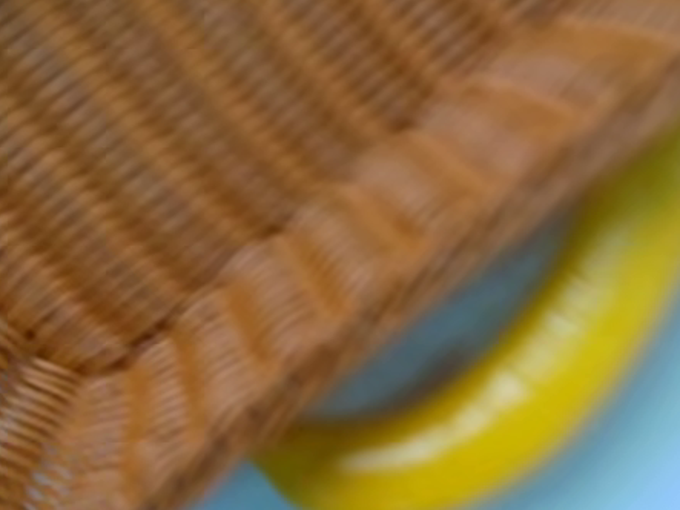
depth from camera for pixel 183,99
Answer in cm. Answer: 27.0 cm.
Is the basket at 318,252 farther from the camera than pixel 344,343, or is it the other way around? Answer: The basket at 318,252.
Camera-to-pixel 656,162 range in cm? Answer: 25.5 cm.
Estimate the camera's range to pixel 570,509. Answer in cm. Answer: 30.7 cm.
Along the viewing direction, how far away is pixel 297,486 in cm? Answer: 27.5 cm.
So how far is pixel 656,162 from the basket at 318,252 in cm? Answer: 9.4 cm.
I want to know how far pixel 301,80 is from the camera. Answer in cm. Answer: 26.8 cm.
